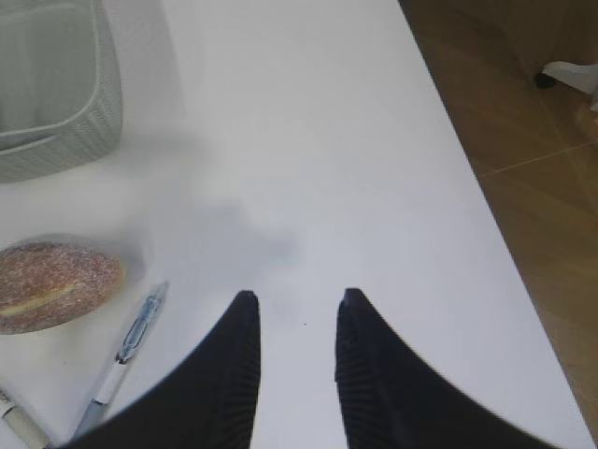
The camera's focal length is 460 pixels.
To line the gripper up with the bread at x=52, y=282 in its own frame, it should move 17 centimeters to the left and 11 centimeters down.
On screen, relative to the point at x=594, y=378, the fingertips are higher.
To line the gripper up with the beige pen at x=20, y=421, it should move 20 centimeters to the left and 21 centimeters down.
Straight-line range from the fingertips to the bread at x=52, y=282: 27 centimeters.
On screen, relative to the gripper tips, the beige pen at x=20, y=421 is lower.
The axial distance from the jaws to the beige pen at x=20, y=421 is 15 centimeters.
